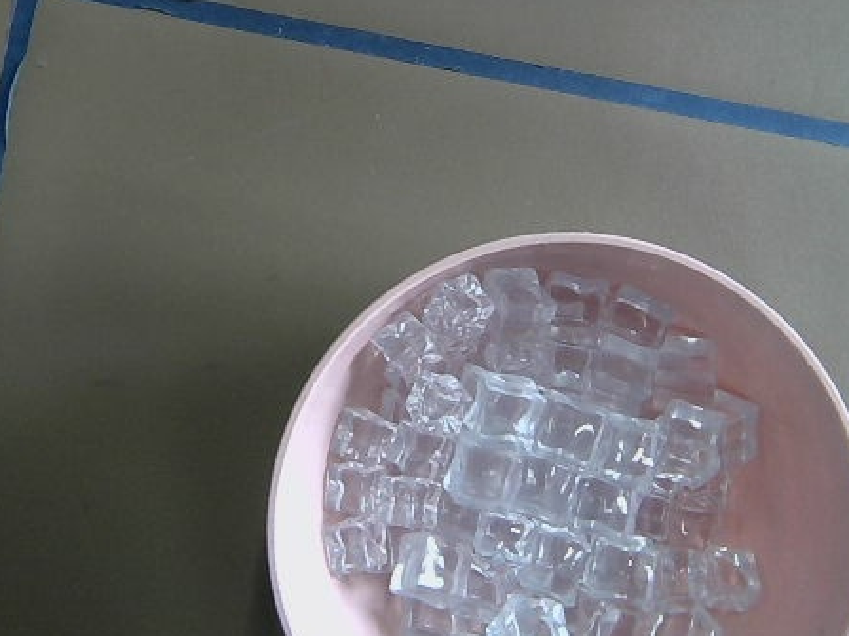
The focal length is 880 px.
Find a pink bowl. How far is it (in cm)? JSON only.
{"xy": [798, 505], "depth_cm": 32.3}
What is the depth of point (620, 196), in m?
0.39
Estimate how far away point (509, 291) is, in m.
0.34
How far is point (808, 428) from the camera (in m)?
0.31
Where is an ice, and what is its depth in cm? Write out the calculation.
Location: (456, 314)
Edges: (433, 333), (488, 296)
Span in pixels = sqrt((488 - 433)^2 + (333 - 296)^2) = 66 px
Actual span ≈ 2.5 cm
Depth = focal length * actual span / span in pixels = 880 * 2.5 / 66 = 33.3 cm
